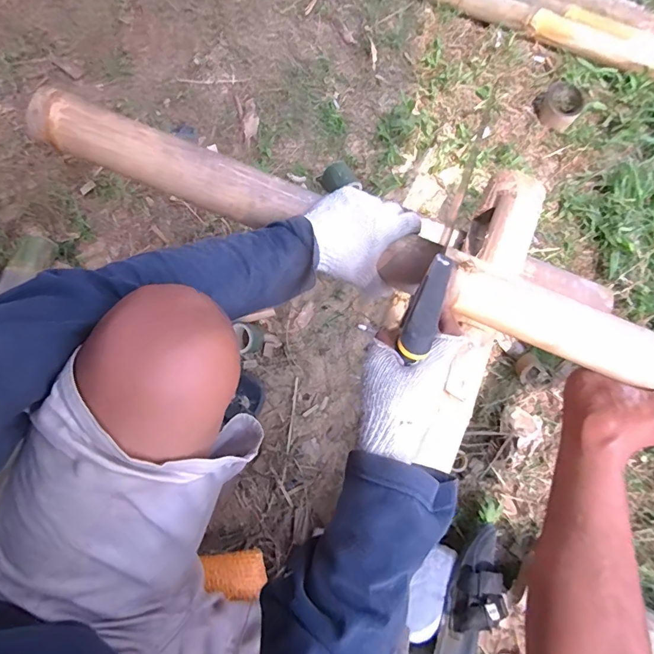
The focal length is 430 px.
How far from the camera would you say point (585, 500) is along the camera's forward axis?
0.47m

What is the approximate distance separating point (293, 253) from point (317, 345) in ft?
1.02

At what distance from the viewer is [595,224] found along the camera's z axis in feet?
2.65

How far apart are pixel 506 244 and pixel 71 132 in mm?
615

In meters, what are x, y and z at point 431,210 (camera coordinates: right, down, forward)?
(0.202, -0.225, 0.824)

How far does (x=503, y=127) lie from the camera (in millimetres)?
885

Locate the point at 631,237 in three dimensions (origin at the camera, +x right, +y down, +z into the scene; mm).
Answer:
(560, -164, 784)

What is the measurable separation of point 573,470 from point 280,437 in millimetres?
435

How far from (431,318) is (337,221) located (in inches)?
7.70

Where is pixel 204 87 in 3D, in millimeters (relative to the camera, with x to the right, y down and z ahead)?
(-266, -521, 925)

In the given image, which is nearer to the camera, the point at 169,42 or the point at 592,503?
the point at 592,503

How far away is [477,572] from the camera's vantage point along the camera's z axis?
59.2 cm

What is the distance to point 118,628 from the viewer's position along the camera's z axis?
0.40 m

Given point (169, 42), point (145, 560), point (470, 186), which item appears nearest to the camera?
point (145, 560)

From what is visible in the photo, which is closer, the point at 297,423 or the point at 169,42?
the point at 297,423

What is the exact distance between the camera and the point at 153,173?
56.3cm

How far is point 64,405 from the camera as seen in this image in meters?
0.28

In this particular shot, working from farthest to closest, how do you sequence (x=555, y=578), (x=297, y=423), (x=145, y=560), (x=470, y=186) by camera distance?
(x=470, y=186), (x=297, y=423), (x=555, y=578), (x=145, y=560)

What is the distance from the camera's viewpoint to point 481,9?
93.9 centimetres

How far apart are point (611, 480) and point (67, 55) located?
50.12 inches

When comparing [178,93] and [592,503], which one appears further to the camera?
[178,93]

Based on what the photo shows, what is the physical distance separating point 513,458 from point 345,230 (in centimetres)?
45.9

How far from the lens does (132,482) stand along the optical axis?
29.8cm
